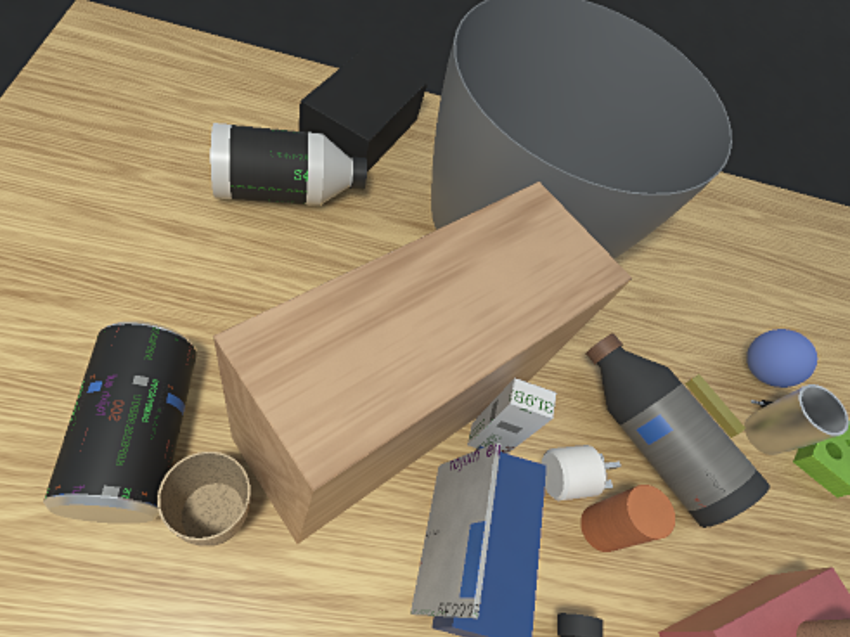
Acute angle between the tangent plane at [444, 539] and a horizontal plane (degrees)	76 degrees
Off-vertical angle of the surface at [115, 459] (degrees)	77 degrees
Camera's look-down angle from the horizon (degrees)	56 degrees
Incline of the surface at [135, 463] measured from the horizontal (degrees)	34 degrees
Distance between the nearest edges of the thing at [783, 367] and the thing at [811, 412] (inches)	0.8 inches
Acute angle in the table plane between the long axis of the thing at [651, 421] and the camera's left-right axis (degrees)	55 degrees
